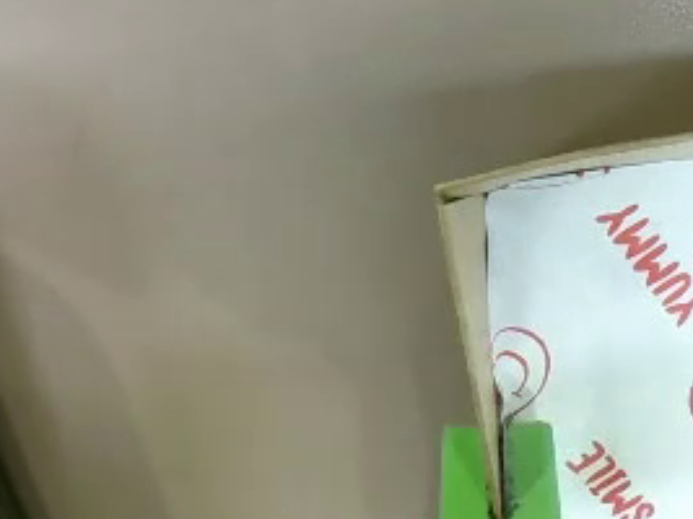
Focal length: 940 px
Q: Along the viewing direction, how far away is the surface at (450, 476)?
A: roughly 5.1 in
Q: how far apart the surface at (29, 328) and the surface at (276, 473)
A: roughly 2.2 in
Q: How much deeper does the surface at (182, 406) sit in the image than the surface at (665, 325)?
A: roughly 1.1 in
